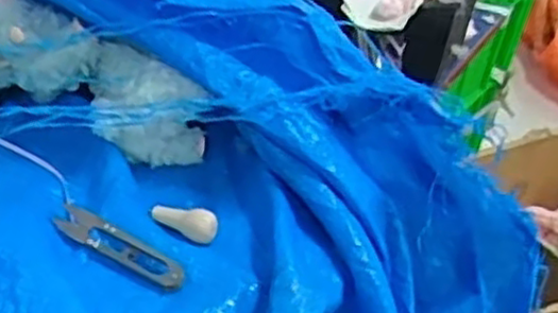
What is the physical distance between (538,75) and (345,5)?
4.470 feet

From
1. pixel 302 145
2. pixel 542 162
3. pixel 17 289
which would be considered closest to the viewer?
pixel 17 289

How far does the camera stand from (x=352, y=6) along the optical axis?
819mm

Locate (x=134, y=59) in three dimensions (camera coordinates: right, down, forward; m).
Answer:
(-0.111, -0.074, 0.587)

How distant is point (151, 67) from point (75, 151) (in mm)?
84

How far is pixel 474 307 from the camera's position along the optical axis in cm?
59.6

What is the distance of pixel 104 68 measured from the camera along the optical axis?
60.1cm

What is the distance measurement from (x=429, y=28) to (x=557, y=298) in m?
0.392

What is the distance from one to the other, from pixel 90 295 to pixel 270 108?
185mm

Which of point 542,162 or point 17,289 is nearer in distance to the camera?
point 17,289

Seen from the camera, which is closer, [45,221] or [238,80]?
[45,221]

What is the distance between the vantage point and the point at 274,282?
467 mm

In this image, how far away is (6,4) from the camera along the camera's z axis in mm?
575

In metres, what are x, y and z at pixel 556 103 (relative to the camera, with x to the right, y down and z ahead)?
(0.659, -0.123, 1.944)

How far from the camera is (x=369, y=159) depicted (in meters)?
0.616

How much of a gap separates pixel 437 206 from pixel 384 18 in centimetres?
28.5

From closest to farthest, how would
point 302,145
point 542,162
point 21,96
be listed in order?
point 302,145
point 21,96
point 542,162

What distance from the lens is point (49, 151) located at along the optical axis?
0.557 metres

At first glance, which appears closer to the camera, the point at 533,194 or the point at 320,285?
the point at 320,285

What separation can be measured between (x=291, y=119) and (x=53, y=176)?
0.176 m

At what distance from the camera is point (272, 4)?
0.551 metres

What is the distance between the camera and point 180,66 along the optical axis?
0.553 m

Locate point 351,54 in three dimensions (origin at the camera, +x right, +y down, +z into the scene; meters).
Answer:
(0.051, -0.073, 0.570)
